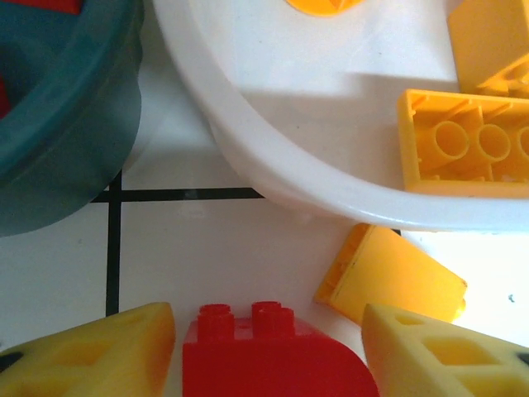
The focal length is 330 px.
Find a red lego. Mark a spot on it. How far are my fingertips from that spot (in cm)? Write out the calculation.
Where the fingertips would meet: at (267, 319), depth ≈ 9.4 cm
Red lego: at (269, 355), depth ≈ 7.7 cm
Forward = object depth − fingertip depth = 7.7 − 9.4 = -1.7 cm
Right of the fingertips ≈ 0.0 cm
Down from the fingertips ≈ 0.3 cm
Distance = √(forward² + right² + down²) = √((-1.7)² + 0.0² + 0.3²) = 1.7 cm
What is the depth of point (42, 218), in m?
0.086
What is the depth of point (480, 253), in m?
0.125
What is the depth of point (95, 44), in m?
0.049
